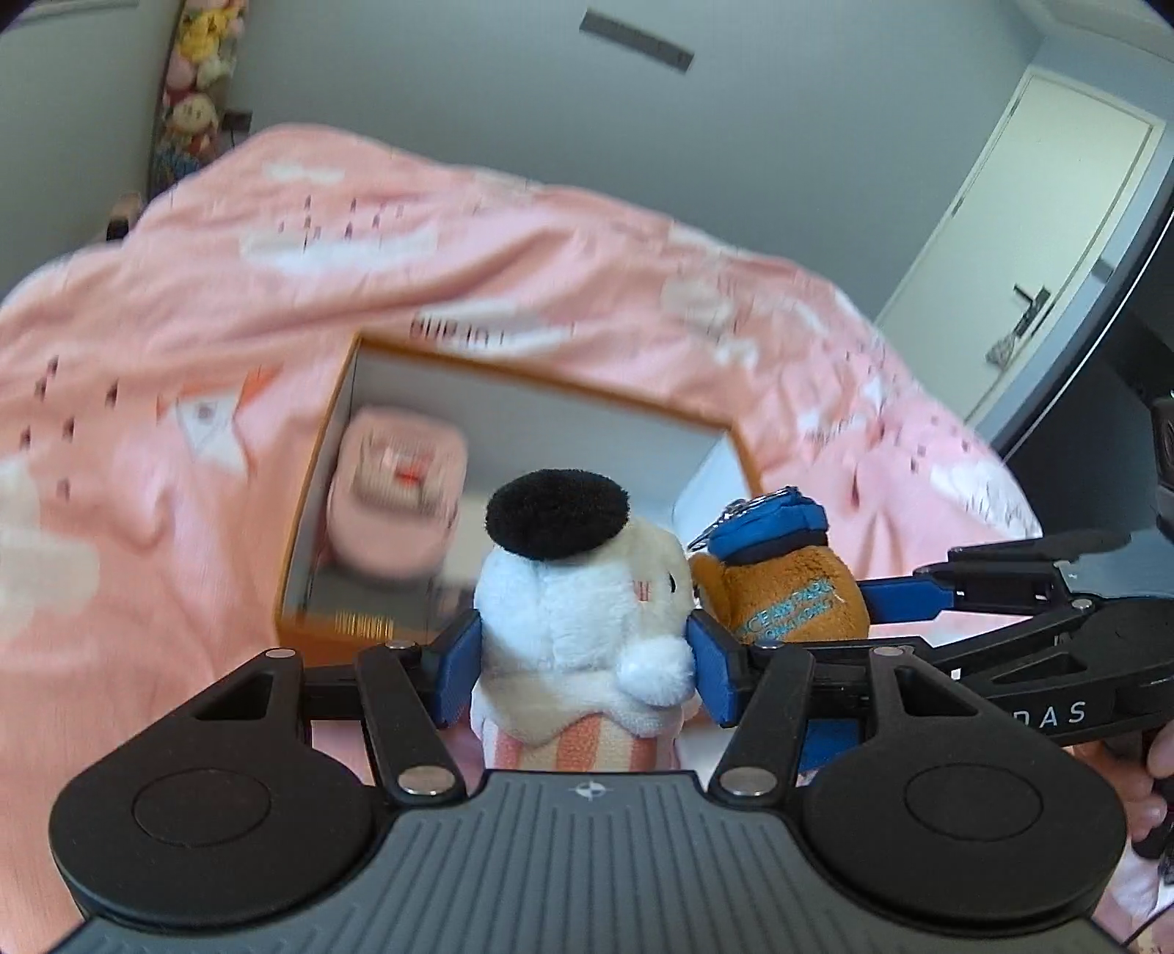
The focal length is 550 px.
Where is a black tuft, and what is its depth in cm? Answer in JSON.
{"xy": [548, 514], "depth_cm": 13.5}
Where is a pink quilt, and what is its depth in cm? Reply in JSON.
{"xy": [169, 369], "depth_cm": 31.7}
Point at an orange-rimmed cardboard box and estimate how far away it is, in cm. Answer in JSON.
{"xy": [682, 465], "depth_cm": 45.3}
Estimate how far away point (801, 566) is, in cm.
18.3
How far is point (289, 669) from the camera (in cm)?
8.2
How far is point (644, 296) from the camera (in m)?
0.65
